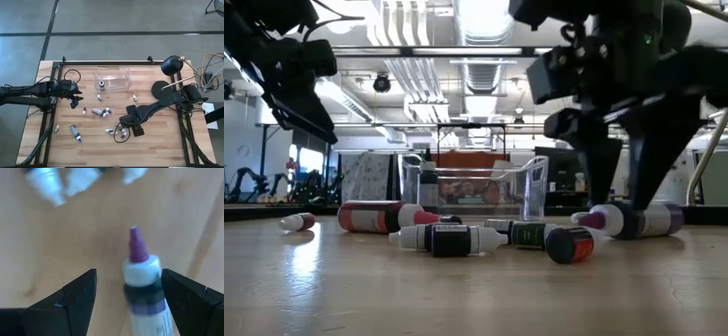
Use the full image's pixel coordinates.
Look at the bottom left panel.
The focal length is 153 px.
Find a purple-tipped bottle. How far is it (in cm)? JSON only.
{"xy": [142, 277], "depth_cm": 10.5}
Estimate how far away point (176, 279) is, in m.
0.086
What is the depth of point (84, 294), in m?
0.077
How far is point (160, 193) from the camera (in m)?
0.119
